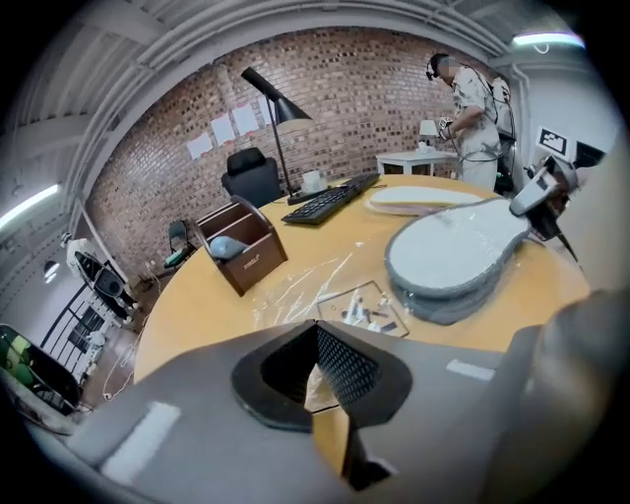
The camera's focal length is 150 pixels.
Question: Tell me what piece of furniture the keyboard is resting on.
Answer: The keyboard is resting on a table with a yellow-orange top.

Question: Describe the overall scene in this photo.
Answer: A fisheye view shows a rounded yellow-orange table holding a brown organizer, a keyboard, a black lamp and some padded grey and white items. Behind it is a room with a brick wall, an office chair and a person in light clothing standing near a small white table. Part of the gripper fills the bottom of the view.

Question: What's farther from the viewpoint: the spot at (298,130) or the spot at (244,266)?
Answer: the spot at (298,130)

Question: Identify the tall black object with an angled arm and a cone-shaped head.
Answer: It is a desk lamp.

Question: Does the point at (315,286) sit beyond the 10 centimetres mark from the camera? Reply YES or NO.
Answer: YES

